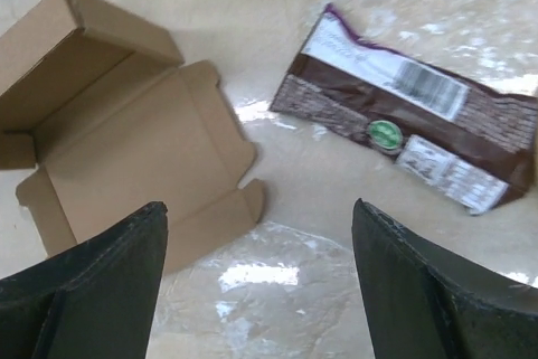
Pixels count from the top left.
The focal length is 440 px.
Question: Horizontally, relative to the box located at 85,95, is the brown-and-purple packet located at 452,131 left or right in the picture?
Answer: right

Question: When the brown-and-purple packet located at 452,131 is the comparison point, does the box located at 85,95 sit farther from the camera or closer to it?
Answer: farther

